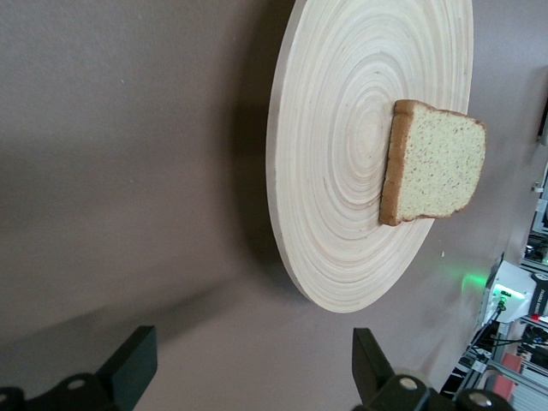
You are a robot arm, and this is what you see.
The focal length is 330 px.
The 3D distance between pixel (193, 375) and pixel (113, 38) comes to 20 cm.
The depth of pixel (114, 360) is 12 cm.
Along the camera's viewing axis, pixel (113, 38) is 14 cm out.
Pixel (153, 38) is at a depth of 15 cm.
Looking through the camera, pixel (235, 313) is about 23 cm away.
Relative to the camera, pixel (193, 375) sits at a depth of 22 cm.
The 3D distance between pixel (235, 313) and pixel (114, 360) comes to 12 cm.
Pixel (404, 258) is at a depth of 35 cm.
